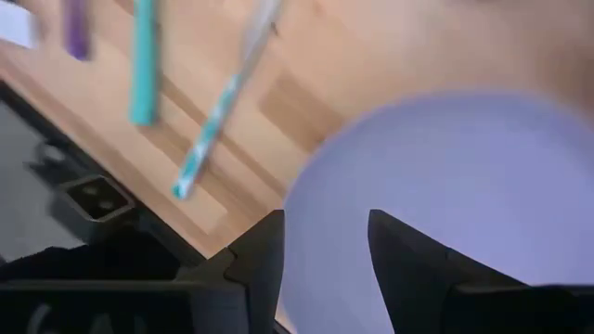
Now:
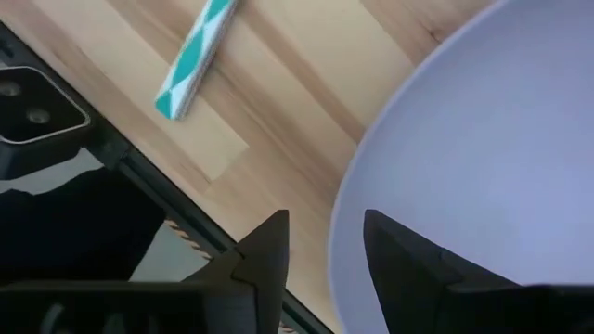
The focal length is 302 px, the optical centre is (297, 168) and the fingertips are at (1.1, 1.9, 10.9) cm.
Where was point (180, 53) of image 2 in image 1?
[184, 160]
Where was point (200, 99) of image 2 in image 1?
[198, 186]
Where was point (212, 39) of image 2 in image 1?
[205, 154]
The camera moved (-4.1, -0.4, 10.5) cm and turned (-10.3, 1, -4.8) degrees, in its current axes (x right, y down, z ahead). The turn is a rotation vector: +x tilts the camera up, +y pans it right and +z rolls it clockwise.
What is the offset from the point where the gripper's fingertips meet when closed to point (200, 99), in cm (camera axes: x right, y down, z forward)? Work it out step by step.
In image 1: (198, 186)
Lens distortion: small, but the shift is too small to rely on once the turn is undone
Depth ≈ 15.9 cm
Right of the camera = (x − centre x) × depth / focal length = (200 − 297) × 15.9 / 302 = -5.1 cm
Down from the camera = (y − centre y) × depth / focal length = (99 − 168) × 15.9 / 302 = -3.6 cm
Offset = (right, down, depth) − fingertips = (-5.1, -3.6, 15.9) − (1.1, 1.9, 10.9) = (-6.2, -5.5, 5.0) cm
Would closing now pinch that exact spot? no
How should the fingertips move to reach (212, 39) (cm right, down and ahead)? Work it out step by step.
In image 1: (205, 154)
Lens distortion: small
With the camera's turn undone = (205, 154) rotated by (10.3, -1, 4.8) degrees = (200, 90)
Parallax in y = 90 − 39 = 51 px
Pixels from centre = 90 − 168 = -78 px
Depth = (focal length × move down − pixels from centre × move ahead) / parallax = (302 × (-0.4) − (-78) × 10.5) / 51 = (-120.8 − (-819)) / 51 = 698.2 / 51 = 13.7 cm
Right of the camera = (x − centre x) × depth / focal length = (212 − 297) × 13.7 / 302 = -3.9 cm
Down from the camera = (y − centre y) × depth / focal length = (39 − 168) × 13.7 / 302 = -5.9 cm
Offset = (right, down, depth) − fingertips = (-3.9, -5.9, 13.7) − (1.1, 1.9, 10.9) = (-5.0, -7.8, 2.8) cm
Would closing now pinch that exact spot? no
